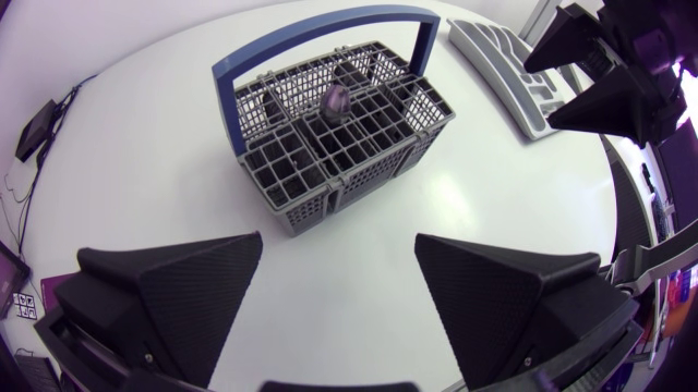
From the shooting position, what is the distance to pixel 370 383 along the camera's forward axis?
0.725 ft

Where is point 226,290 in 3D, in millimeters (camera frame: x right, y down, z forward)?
(-39, 39, 72)

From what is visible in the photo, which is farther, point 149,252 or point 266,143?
point 266,143

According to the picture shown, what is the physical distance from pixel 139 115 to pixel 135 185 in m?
0.159

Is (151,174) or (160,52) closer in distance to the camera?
(151,174)

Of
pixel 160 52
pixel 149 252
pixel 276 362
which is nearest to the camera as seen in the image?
pixel 149 252

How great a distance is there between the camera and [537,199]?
0.345 metres

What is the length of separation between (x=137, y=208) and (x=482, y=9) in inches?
50.98

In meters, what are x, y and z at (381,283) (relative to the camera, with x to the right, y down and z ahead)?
(0.052, 0.129, 0.278)

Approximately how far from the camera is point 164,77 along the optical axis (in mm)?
400

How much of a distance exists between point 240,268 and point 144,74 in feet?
1.946

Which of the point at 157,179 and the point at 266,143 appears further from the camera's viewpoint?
the point at 157,179

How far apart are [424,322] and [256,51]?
32.9cm

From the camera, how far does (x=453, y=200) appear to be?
0.331 metres

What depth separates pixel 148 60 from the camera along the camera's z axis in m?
0.427

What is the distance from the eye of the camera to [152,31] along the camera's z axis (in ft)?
1.419

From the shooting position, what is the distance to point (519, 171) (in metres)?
0.366

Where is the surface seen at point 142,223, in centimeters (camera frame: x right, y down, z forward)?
(-29.1, 6.8, 27.7)

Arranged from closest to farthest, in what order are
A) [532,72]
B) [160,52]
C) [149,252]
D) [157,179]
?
[149,252] → [532,72] → [157,179] → [160,52]

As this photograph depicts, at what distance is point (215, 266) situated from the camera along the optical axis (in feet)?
0.220

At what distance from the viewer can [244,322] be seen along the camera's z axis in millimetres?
243

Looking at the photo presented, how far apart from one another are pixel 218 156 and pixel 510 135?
526 millimetres

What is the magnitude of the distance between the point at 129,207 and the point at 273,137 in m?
0.292
